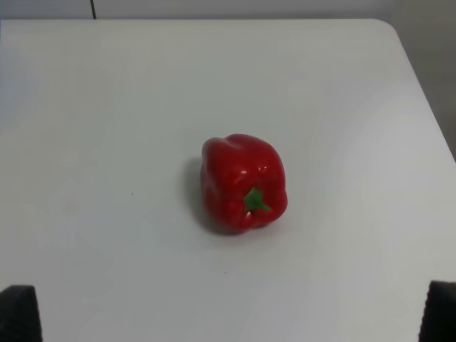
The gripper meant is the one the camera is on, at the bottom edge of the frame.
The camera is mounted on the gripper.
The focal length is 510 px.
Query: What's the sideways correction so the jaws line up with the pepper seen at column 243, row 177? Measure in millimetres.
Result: right by 15
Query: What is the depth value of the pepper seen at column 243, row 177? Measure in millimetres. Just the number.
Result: 423
